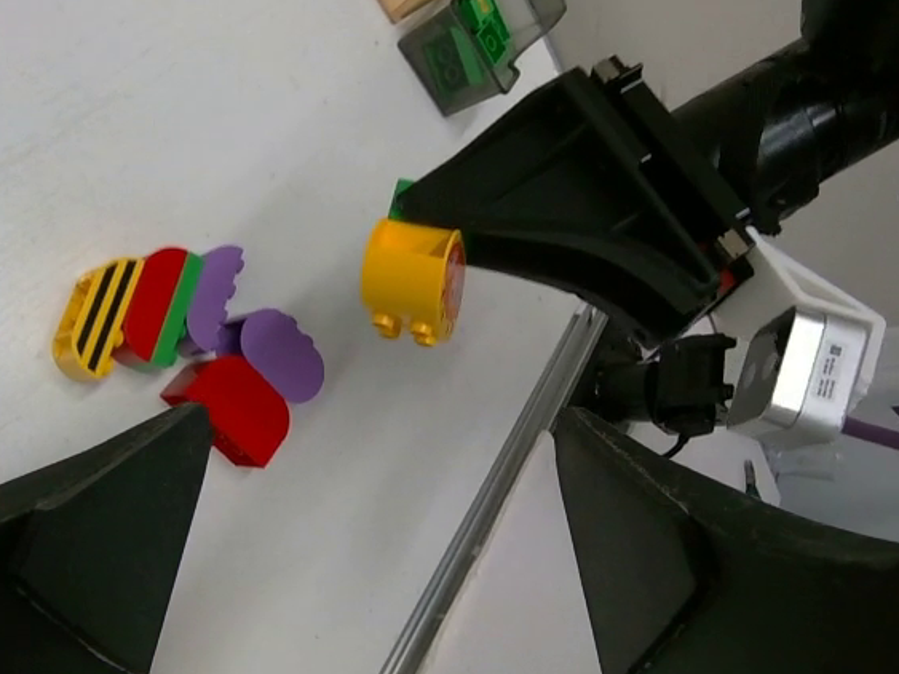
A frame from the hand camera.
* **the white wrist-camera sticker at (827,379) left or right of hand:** right
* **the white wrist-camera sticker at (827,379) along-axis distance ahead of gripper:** 0.04 m
